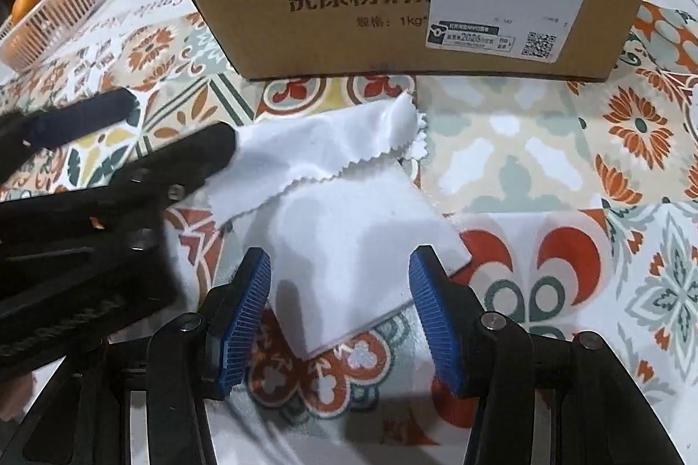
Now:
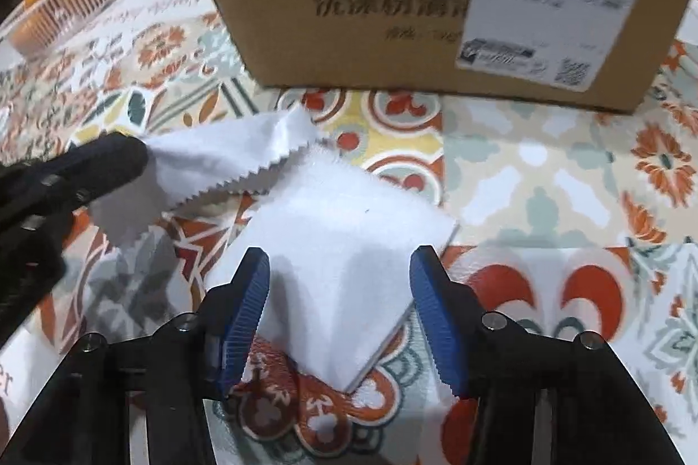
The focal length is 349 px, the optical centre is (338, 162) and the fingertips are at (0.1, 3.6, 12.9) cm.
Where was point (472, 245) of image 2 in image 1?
[448, 213]
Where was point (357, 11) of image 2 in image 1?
[328, 4]
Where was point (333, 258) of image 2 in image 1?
[325, 243]
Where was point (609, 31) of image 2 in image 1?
[571, 4]
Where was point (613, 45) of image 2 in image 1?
[576, 17]
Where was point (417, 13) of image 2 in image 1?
[384, 1]
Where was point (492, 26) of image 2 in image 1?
[456, 8]
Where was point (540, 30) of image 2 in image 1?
[502, 8]
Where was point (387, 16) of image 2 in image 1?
[356, 7]
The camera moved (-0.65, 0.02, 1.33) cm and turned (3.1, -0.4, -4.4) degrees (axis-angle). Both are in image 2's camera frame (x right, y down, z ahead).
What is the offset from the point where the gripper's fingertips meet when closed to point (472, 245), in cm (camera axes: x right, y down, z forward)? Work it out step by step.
Match in image 1: (448, 213)
Lens distortion: too large to triangulate
Estimated depth ≈ 12.9 cm
Right of the camera ≈ 5.3 cm
Down from the camera ≈ 3.3 cm
Offset = (right, down, depth) - fingertips = (5.3, 3.3, 12.9) - (0.1, 3.6, 12.9) = (5.2, -0.3, 0.0) cm
Is that point where the fingertips would close? no
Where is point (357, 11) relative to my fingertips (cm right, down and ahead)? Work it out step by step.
Match in image 1: (328, 4)
Lens distortion: too large to triangulate
Estimated depth ≈ 14.1 cm
Right of the camera ≈ 0.8 cm
Down from the camera ≈ -6.6 cm
Offset = (right, down, depth) - fingertips = (0.8, -6.6, 14.1) - (0.1, 3.6, 12.9) = (0.7, -10.2, 1.2) cm
Is that point where the fingertips would close? no
